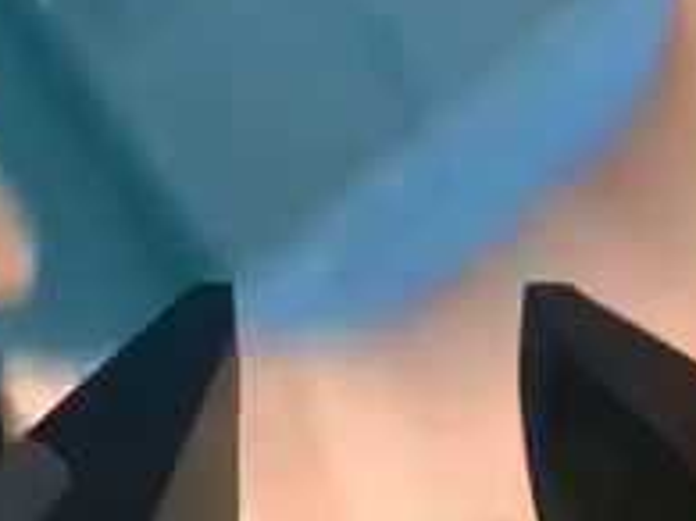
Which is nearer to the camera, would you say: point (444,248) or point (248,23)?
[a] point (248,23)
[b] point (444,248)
b
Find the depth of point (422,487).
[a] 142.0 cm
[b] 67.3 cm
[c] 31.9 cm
c
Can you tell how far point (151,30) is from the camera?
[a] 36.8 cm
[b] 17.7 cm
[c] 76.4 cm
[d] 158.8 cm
a
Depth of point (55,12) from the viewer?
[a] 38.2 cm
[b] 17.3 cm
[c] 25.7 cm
a
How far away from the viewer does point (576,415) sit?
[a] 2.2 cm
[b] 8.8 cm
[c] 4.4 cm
b
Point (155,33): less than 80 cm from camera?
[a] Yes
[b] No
a
